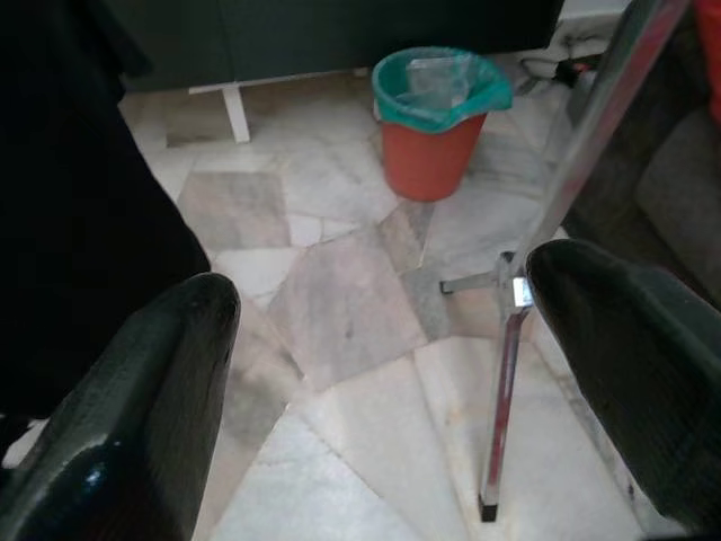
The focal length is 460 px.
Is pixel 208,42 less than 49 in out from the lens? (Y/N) Y
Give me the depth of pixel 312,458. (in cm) 72.9 cm from the camera.
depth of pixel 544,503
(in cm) Roughly 68.7 cm.
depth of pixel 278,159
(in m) 1.164 m, roughly.
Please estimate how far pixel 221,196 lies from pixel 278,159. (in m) Looks like 0.183 m.
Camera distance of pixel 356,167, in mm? Estimated at 1147 mm.
